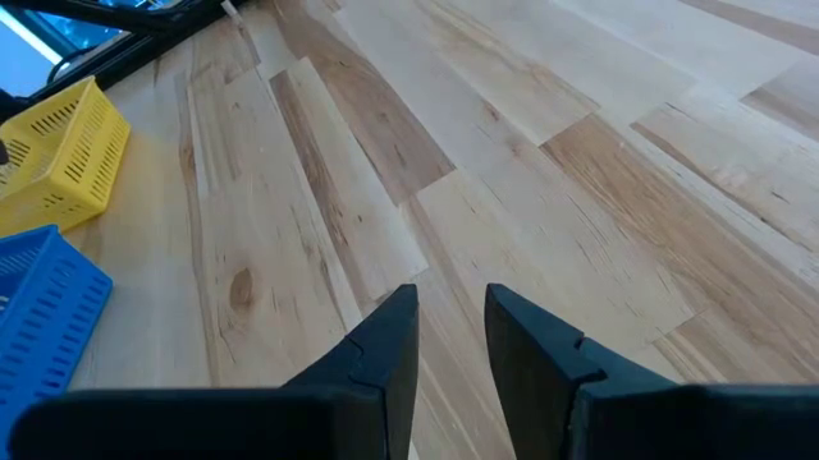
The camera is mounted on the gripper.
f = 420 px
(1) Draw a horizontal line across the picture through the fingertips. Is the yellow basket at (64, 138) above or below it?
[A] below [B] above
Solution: B
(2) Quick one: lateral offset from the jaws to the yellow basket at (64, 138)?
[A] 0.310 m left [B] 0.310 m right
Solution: A
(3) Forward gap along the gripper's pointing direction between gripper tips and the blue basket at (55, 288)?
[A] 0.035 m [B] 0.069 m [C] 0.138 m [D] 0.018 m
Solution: C
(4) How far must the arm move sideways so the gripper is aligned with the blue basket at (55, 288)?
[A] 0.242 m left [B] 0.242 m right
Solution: A
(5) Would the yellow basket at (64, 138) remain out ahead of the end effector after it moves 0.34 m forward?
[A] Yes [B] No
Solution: B
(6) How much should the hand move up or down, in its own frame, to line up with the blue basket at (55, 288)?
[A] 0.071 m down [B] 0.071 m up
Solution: A
